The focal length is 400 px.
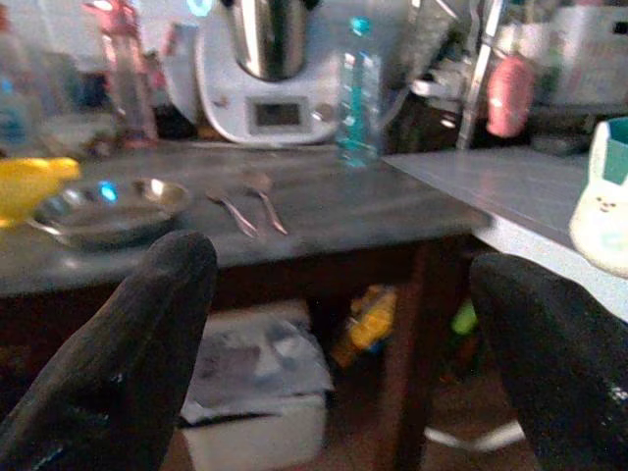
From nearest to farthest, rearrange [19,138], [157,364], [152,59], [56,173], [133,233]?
1. [157,364]
2. [133,233]
3. [56,173]
4. [19,138]
5. [152,59]

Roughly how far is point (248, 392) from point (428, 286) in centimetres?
47.4

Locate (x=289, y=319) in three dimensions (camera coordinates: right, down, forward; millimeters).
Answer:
(-66, 209, 973)

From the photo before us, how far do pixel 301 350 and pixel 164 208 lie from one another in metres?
0.519

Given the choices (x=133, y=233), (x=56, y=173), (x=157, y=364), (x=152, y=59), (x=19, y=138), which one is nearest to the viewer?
(x=157, y=364)

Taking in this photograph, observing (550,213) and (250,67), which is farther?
(250,67)

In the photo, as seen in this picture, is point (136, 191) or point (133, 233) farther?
point (136, 191)

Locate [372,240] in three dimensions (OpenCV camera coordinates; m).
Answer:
(0.061, 0.008, 0.436)

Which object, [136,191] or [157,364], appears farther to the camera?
[136,191]

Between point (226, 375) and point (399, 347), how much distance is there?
1.364ft

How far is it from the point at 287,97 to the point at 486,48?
384 mm

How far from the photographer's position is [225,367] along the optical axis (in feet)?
2.795

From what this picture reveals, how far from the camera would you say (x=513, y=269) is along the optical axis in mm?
86

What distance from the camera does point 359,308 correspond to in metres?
0.921

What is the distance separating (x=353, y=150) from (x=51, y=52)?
0.674 m

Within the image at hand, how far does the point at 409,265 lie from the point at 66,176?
41.8 cm

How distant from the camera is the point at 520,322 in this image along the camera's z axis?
0.078 meters

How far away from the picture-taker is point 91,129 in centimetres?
67.3

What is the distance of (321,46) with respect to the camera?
2.696 feet

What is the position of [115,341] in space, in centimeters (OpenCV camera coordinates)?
(-3.1, 1.7, 6.1)

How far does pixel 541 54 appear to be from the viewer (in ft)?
2.785

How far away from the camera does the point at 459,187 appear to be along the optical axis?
587 millimetres

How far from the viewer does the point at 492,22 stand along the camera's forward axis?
2.366 feet
